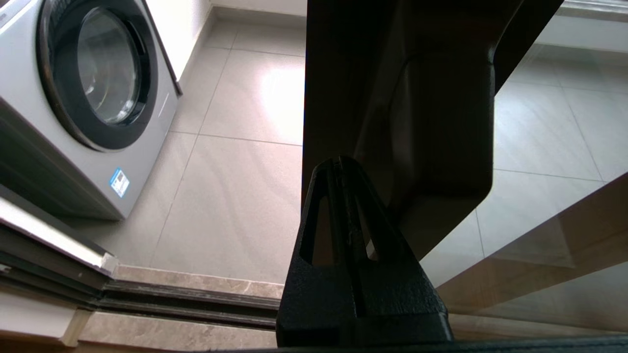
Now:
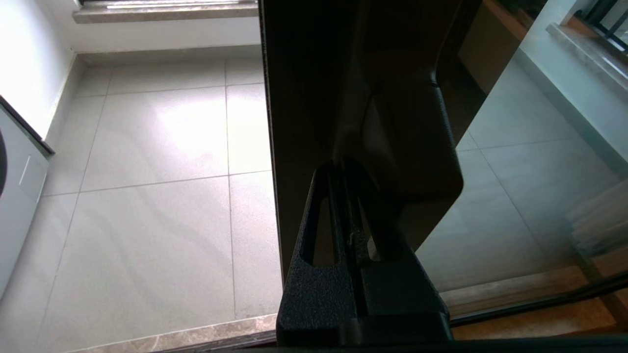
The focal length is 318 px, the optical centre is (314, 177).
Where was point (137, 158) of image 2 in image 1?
[251, 113]
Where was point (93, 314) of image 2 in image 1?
[198, 246]
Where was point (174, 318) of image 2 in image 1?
[265, 269]
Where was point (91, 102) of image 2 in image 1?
[218, 53]
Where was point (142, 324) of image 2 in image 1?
[236, 267]
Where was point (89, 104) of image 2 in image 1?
[216, 55]
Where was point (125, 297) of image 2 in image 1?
[226, 238]
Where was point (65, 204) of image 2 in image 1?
[185, 143]
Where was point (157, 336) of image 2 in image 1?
[249, 282]
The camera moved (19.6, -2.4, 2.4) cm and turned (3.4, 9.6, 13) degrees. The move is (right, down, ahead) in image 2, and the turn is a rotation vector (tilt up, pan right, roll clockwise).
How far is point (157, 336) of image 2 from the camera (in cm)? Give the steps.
Match in image 1: (249, 282)
Lens distortion: small
Without the rotation = (249, 282) rotated by (-3.4, -9.6, -13) degrees = (219, 328)
Parallax in x = 219 - 157 = 62 px
Pixels from centre = 219 - 314 = -95 px
Depth = (focal length · move right - pixels from centre · move ahead) / parallax = (318 · 19.6 - (-95) · 2.4) / 62 = (6232.8 - (-228)) / 62 = 6460.8 / 62 = 104.2 cm
